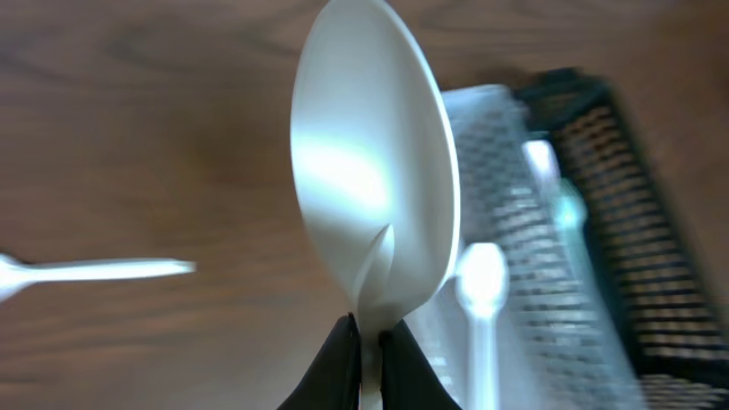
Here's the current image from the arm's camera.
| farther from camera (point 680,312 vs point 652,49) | Point 652,49. |
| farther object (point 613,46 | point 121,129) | Point 613,46. |
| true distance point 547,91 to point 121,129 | 36.6 centimetres. |
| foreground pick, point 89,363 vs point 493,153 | Point 89,363. |
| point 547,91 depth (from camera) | 33.0 centimetres. |
